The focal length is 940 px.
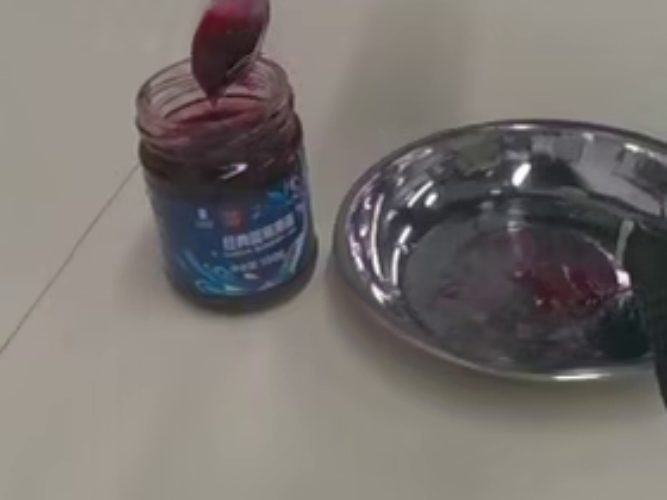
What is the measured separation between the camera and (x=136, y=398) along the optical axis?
312 mm

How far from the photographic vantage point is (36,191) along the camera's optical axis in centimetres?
41.5

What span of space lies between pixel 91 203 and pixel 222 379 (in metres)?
0.127

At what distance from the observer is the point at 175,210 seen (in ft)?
1.027

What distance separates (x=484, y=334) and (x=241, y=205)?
89 mm

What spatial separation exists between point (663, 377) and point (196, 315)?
25.8 centimetres

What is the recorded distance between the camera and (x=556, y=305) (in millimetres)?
328

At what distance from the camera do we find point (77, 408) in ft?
1.016

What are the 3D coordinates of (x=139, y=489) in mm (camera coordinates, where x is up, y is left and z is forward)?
(-72, 58, 282)

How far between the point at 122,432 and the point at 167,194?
78mm

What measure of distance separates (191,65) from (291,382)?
4.36 inches

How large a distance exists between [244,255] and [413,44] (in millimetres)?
218

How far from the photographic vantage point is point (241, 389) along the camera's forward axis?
1.025ft

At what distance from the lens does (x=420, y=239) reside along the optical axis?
0.351 metres

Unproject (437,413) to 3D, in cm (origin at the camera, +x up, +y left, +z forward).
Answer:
(-5.0, -3.1, 30.0)

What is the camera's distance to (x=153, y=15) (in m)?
0.555

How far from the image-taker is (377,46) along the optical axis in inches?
19.57

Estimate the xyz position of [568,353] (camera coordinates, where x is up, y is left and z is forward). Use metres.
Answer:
(-0.032, -0.071, 0.304)
